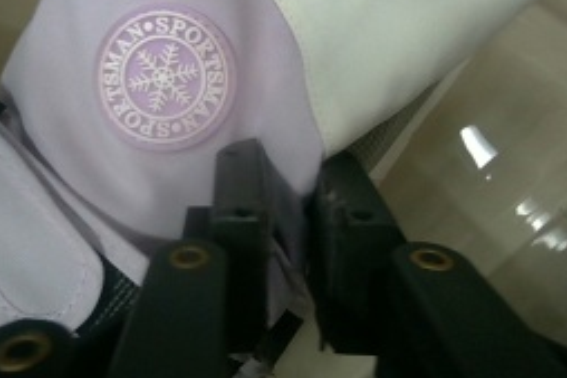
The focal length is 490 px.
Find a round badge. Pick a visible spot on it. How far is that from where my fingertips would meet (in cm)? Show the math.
Where the fingertips would meet: at (271, 198), depth ≈ 11.2 cm
Round badge: at (166, 70), depth ≈ 8.3 cm
Ahead = object depth − fingertip depth = 8.3 − 11.2 = -2.9 cm
Right of the fingertips ≈ -2.0 cm
Down from the fingertips ≈ -2.4 cm
Total distance = √(ahead² + right² + down²) = √((-2.9)² + (-2.0)² + (-2.4)²) = 4.3 cm
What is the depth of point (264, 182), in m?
0.08
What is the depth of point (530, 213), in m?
0.14
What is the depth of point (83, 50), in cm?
8.7
